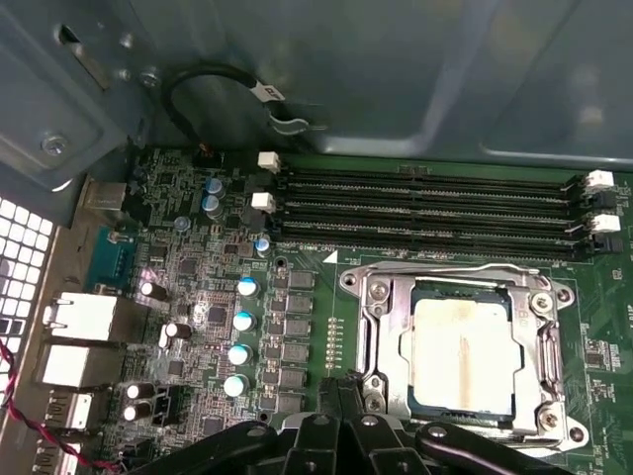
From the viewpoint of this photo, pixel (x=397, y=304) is 16.9 cm away.
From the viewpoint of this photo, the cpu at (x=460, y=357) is 16.0 cm away.
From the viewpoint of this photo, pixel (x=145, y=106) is 15.8 cm away.
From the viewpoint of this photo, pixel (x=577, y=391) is 16.2 cm away.
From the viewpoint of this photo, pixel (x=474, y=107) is 15.8 cm away.
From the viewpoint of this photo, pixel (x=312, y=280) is 17.5 cm away.
